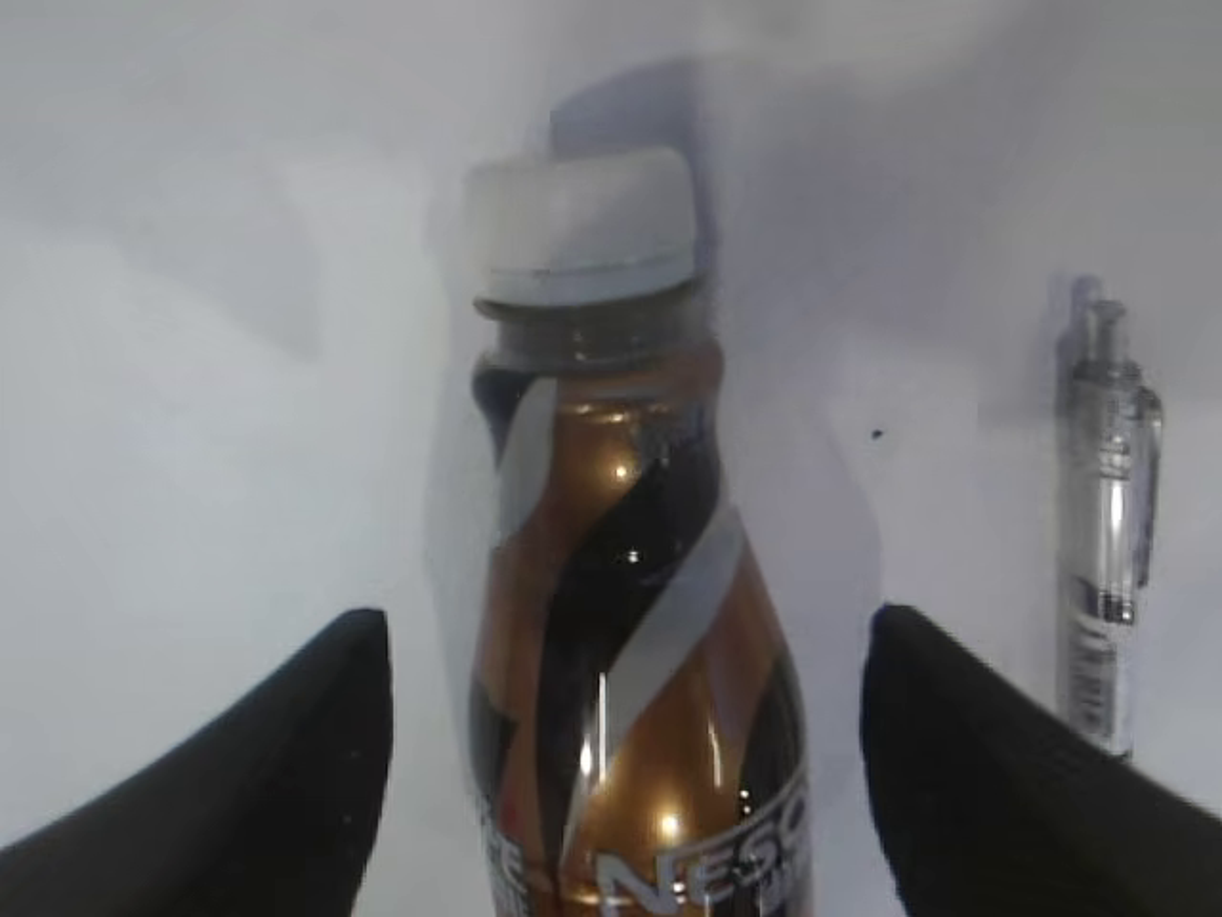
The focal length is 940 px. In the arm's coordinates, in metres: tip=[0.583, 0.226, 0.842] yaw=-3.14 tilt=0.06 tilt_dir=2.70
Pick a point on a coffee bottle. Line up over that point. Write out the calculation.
Coffee bottle: at (619, 631)
Where the gripper would land: (624, 629)
Error right in the picture ≈ -0.001 m
Error up in the picture ≈ -0.001 m
Picture right, in the arm's axes = (cos(yaw), sin(yaw)) = (cos(-3.14), sin(-3.14)) = (-1.000, -0.002)
Picture up, in the arm's axes = (-sin(yaw), cos(yaw)) = (0.002, -1.000)
Move = error right × picture right + error up × picture up = -0.001 × (-1.000, -0.002) + (-0.001) × (0.002, -1.000) = (0.001, 0.001) m
Target = tip + move = (0.583, 0.226) + (0.001, 0.001) = (0.584, 0.227) m
Distance to move = √(0.001² + 0.001²) = 0.001 m
Lined up already (within 0.02 m)? 0.001 < 0.02, so yes
